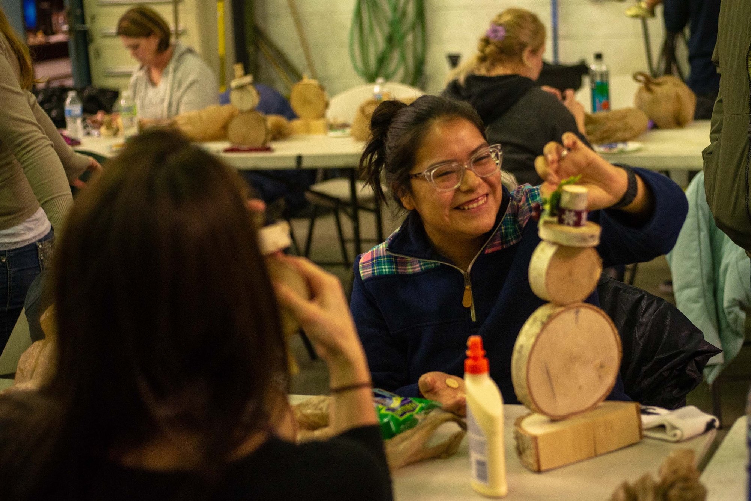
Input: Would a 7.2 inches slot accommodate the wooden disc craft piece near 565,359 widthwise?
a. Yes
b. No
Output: a
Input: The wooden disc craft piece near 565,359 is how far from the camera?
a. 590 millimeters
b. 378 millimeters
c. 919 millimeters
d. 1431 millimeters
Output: d
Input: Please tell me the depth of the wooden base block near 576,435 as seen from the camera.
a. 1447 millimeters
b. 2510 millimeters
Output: a
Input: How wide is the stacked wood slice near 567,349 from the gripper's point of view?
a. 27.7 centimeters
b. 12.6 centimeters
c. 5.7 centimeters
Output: b
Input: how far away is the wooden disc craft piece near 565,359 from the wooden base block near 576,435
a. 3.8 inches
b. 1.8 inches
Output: a
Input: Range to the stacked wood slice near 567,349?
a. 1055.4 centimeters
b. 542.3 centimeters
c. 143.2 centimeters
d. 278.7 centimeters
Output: c
